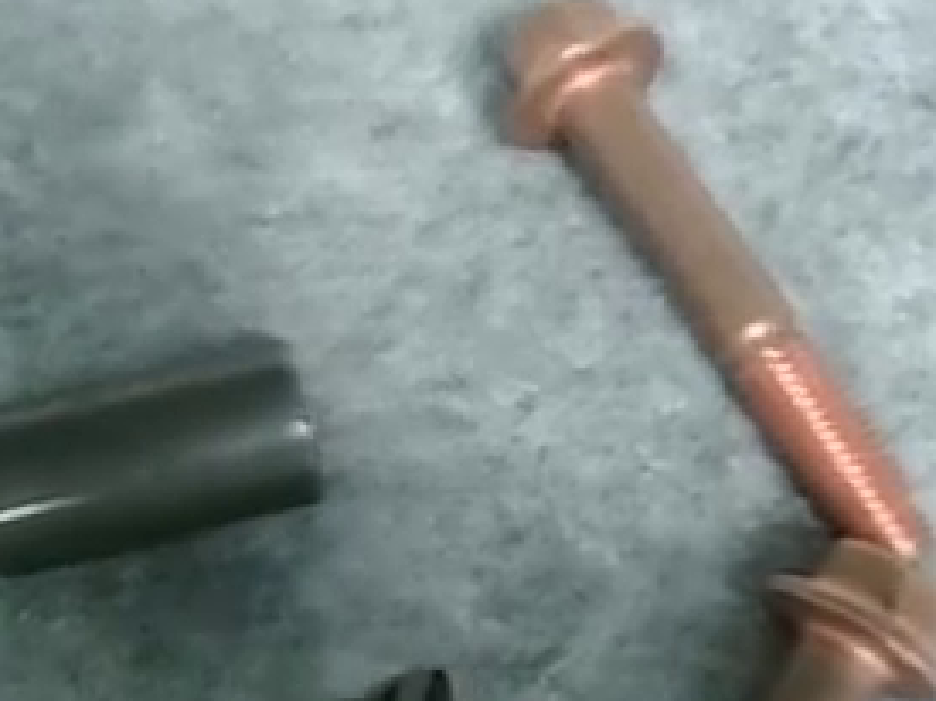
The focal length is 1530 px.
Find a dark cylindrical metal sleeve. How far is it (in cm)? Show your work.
Pixel: (93, 474)
Endpoints: (116, 383), (158, 538)
Size in pixels = √((158 − 116)² + (538 − 383)²) = 161 px
True size ≈ 1.6 cm
Depth = focal length × true size / size in pixels = 1530 × 1.6 / 161 = 15.2 cm
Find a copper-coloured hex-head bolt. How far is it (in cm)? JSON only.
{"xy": [873, 614], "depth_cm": 14.6}
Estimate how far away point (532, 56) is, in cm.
17.1
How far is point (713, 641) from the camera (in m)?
0.158
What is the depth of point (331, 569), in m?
0.159
